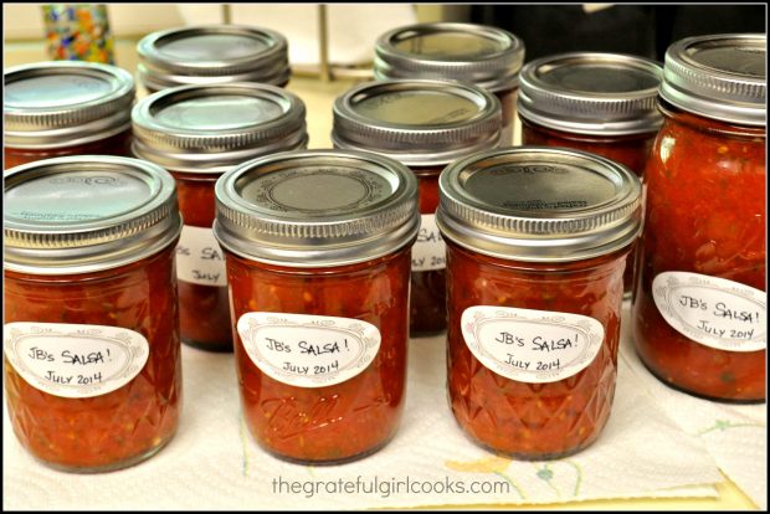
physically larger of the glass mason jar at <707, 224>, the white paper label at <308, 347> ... the glass mason jar
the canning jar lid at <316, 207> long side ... 7 cm
